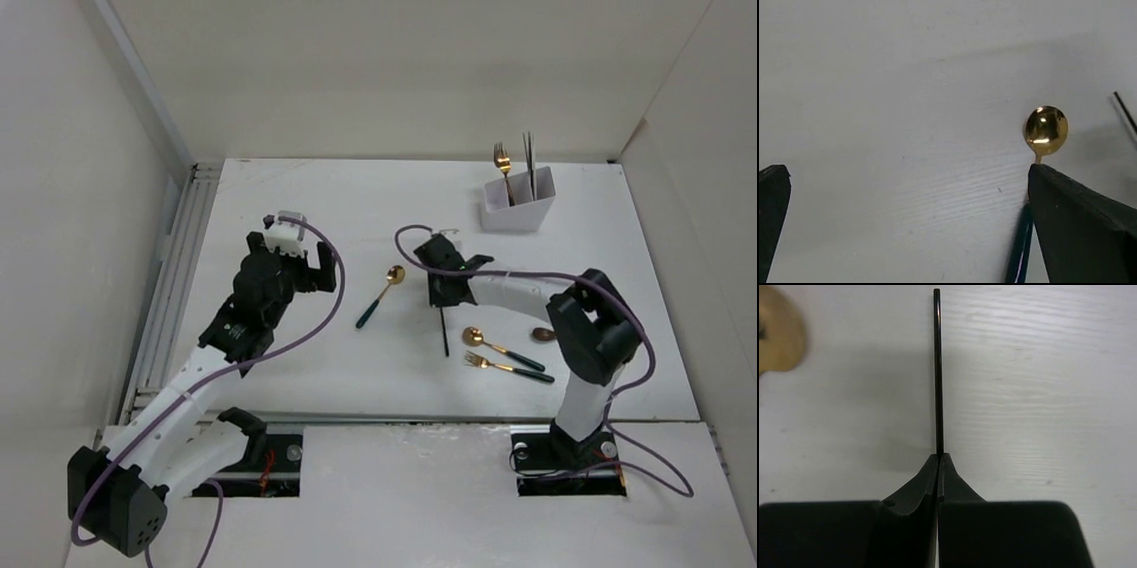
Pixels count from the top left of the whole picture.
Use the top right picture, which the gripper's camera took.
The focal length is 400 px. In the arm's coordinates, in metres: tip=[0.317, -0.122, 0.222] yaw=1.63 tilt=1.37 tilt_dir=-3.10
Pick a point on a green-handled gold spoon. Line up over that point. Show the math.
Green-handled gold spoon: pixel (1021, 248)
Spot straight below the gripper: (899, 264)
Error right in the image ~ 0.102 m
Error up in the image ~ 0.012 m
Image right, in the arm's axes = (cos(yaw), sin(yaw)) = (cos(1.63), sin(1.63)) = (-0.059, 0.998)
Image up, in the arm's axes = (-sin(yaw), cos(yaw)) = (-0.998, -0.059)
Move = error right * image right + error up * image up = 0.102 * (-0.059, 0.998) + 0.012 * (-0.998, -0.059) = (-0.018, 0.101) m
Goal = tip + move = (0.317, -0.122) + (-0.018, 0.101) = (0.299, -0.021) m
Length of the move = sqrt((-0.018)**2 + 0.101**2) = 0.103 m
Lined up before the move (within 0.02 m)? 0.103 >= 0.02, so no
